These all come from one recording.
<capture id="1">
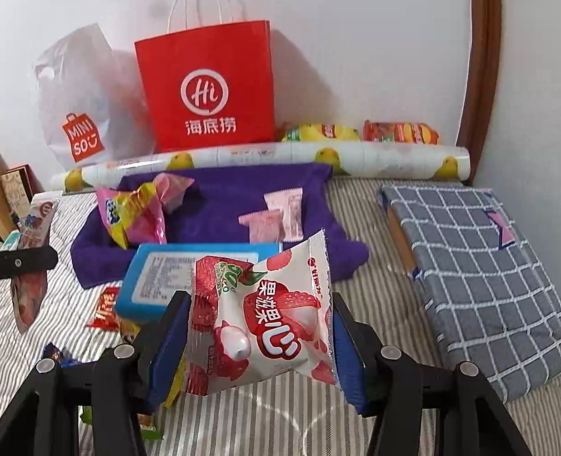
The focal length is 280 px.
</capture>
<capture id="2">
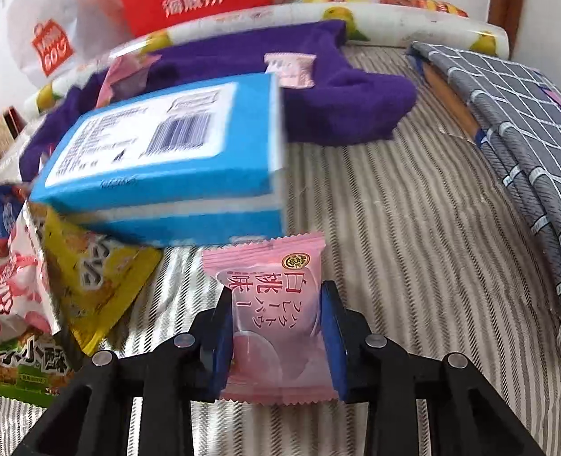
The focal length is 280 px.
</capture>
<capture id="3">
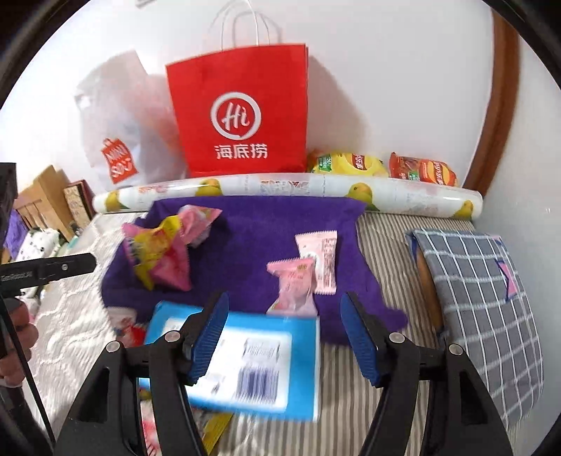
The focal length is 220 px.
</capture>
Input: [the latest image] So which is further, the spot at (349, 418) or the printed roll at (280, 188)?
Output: printed roll at (280, 188)
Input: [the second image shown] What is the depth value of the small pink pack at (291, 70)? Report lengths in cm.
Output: 22.3
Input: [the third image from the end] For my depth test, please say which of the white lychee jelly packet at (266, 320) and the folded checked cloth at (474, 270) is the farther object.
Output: folded checked cloth
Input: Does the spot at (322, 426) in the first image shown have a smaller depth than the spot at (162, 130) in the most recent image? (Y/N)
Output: Y
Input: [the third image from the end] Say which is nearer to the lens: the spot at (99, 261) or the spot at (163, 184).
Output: spot at (99, 261)
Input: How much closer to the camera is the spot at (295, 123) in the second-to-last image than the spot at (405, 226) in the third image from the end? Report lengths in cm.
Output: 14.6
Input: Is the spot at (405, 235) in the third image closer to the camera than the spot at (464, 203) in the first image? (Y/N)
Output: Y
